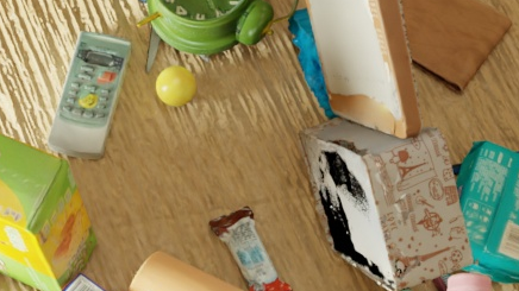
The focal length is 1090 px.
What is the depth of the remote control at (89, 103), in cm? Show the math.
Opposite edges: (105, 34), (72, 157)
True size parallel to the image plane ≈ 12.8 cm
Apparent size = √((105 - 72)² + (157 - 34)²) = 127 px
Distance = focal length · true size / apparent size = 1090 · 12.8 / 127 = 109.9 cm
